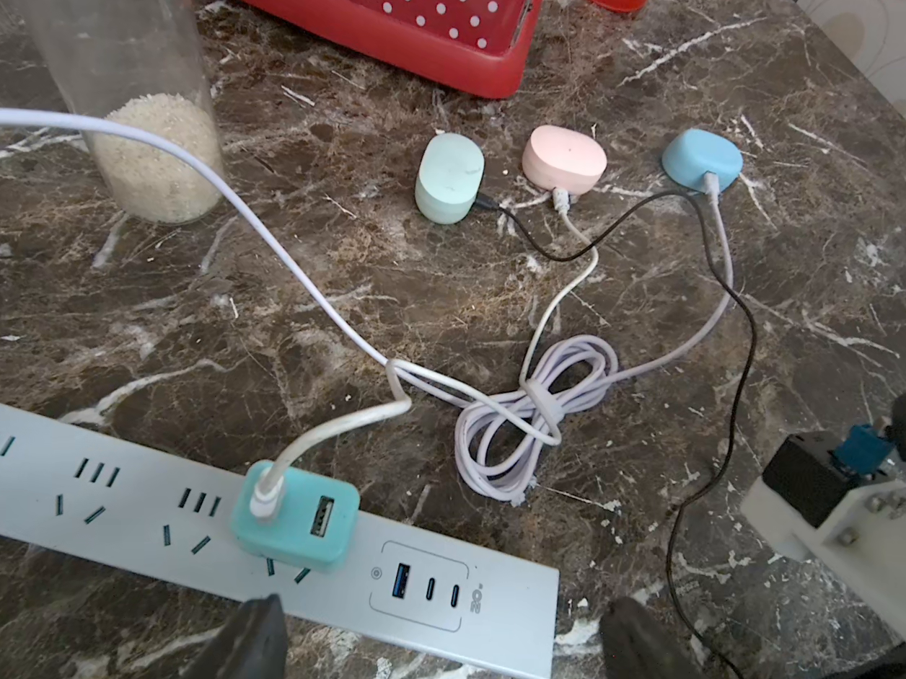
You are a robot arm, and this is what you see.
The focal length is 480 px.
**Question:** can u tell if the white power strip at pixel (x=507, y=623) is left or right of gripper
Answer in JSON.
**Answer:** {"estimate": "right"}

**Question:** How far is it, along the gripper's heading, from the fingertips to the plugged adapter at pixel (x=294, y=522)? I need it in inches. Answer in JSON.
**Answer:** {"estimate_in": 2.3}

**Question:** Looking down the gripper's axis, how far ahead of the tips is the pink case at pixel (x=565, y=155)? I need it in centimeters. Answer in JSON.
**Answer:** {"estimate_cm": 30.4}

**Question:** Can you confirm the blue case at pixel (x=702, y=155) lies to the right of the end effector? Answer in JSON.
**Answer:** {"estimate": true}

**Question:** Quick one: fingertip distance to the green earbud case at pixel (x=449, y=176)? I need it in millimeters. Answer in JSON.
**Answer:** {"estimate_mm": 264}

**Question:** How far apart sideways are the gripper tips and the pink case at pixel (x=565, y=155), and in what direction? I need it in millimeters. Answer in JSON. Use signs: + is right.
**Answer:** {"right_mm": 91}

